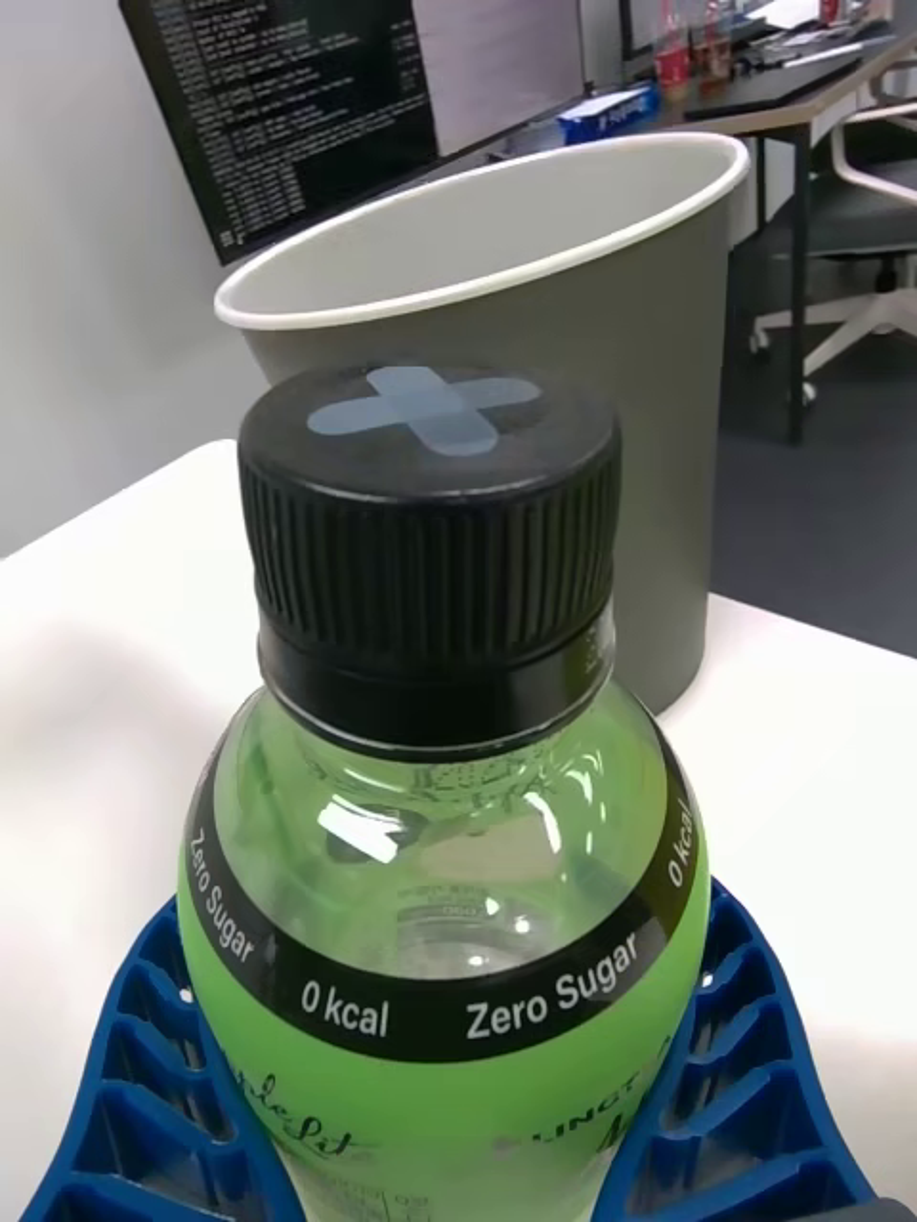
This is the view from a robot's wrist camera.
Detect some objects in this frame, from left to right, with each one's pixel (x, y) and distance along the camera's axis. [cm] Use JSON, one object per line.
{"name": "black computer monitor", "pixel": [283, 117], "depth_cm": 143.2}
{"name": "blue box", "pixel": [598, 117], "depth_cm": 164.4}
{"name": "gray trash bin", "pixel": [600, 266], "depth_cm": 22.0}
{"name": "office chair", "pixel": [854, 214], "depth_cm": 162.0}

